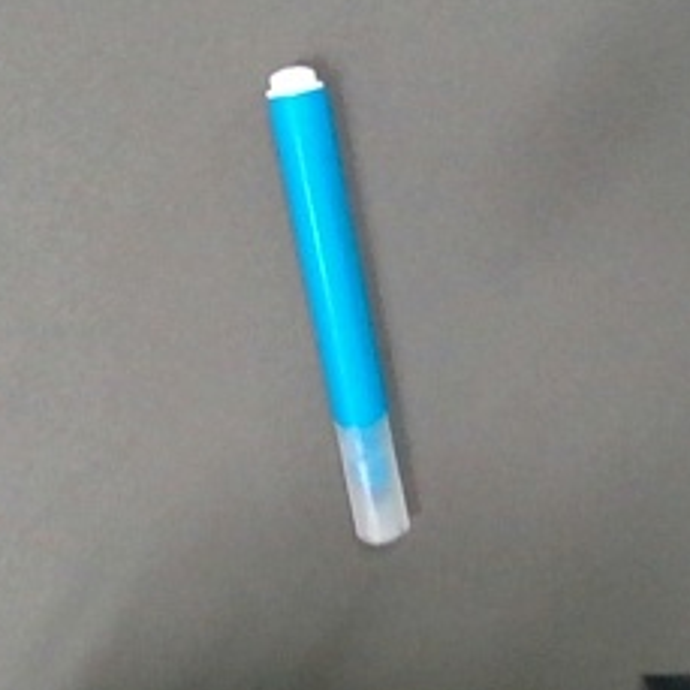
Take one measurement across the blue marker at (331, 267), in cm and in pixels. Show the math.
Real size ~ 13.6 cm
Edge pixels: (292, 66), (385, 543)
Size in the image = sqrt((385 - 292)**2 + (543 - 66)**2) = 486 px
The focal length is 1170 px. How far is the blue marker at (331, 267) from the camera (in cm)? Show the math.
Depth = focal length * real size / size in the image = 1170 * 13.6 / 486 = 32.7 cm
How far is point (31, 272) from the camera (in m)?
0.328
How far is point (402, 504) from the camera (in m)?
0.337
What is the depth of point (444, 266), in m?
0.325
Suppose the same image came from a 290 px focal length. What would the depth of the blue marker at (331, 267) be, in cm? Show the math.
Depth = focal length * real size / size in the image = 290 * 13.6 / 486 = 8.1 cm
